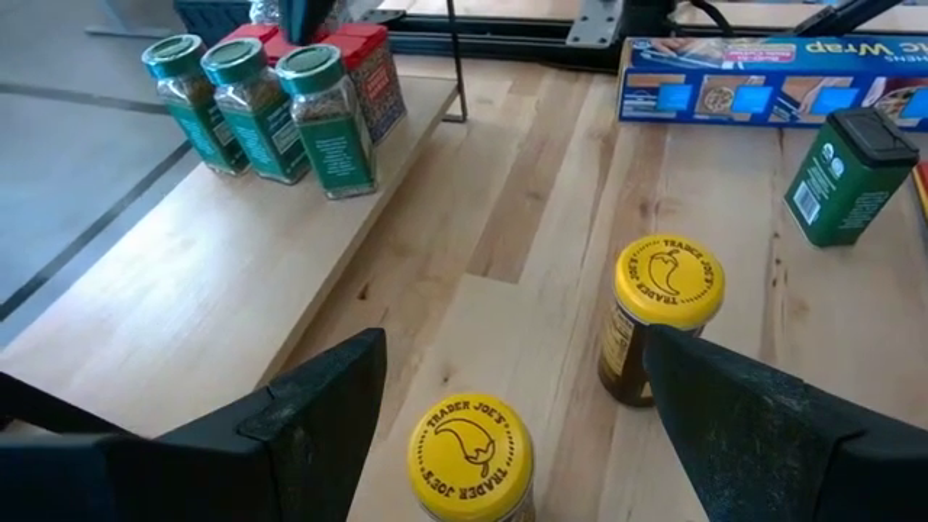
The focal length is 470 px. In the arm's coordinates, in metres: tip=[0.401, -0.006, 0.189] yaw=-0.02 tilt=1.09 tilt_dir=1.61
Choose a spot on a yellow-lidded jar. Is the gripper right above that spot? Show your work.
Yellow-lidded jar: pixel (471, 445)
Spot straight below the gripper: (521, 471)
Error right in the picture: about -0.018 m
Error up in the picture: about 0.010 m
Picture right, in the arm's axes = (cos(yaw), sin(yaw)) = (cos(-0.02), sin(-0.02)) = (1.000, -0.020)
Picture up, in the arm's axes = (-sin(yaw), cos(yaw)) = (0.020, 1.000)
Move = error right * picture right + error up * picture up = -0.018 * (1.000, -0.020) + 0.010 * (0.020, 1.000) = (-0.018, 0.010) m
New position = tip + move = (0.401, -0.006) + (-0.018, 0.010) = (0.383, 0.004) m
Length of the move = sqrt((-0.018)^2 + 0.010^2) = 0.021 m
Lined up (within 0.02 m)? 0.021 >= 0.02, so no
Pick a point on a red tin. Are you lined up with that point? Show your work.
Red tin: pixel (374, 76)
Spot straight below the gripper: (521, 471)
Error right in the picture: about -0.097 m
Error up in the picture: about 0.323 m
Picture right, in the arm's axes = (cos(yaw), sin(yaw)) = (cos(-0.02), sin(-0.02)) = (1.000, -0.020)
Picture up, in the arm's axes = (-sin(yaw), cos(yaw)) = (0.020, 1.000)
Move = error right * picture right + error up * picture up = -0.097 * (1.000, -0.020) + 0.323 * (0.020, 1.000) = (-0.091, 0.325) m
New position = tip + move = (0.401, -0.006) + (-0.091, 0.325) = (0.310, 0.319) m
Length of the move = sqrt((-0.091)^2 + 0.325^2) = 0.337 m
Lined up (within 0.02 m)? 0.337 >= 0.02, so no
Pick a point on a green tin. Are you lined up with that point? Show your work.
Green tin: pixel (850, 173)
Spot straight below the gripper: (521, 471)
Error right in the picture: about 0.232 m
Error up in the picture: about 0.194 m
Picture right, in the arm's axes = (cos(yaw), sin(yaw)) = (cos(-0.02), sin(-0.02)) = (1.000, -0.020)
Picture up, in the arm's axes = (-sin(yaw), cos(yaw)) = (0.020, 1.000)
Move = error right * picture right + error up * picture up = 0.232 * (1.000, -0.020) + 0.194 * (0.020, 1.000) = (0.236, 0.189) m
New position = tip + move = (0.401, -0.006) + (0.236, 0.189) = (0.637, 0.183) m
Length of the move = sqrt(0.236^2 + 0.189^2) = 0.302 m
Lined up (within 0.02 m)? 0.302 >= 0.02, so no
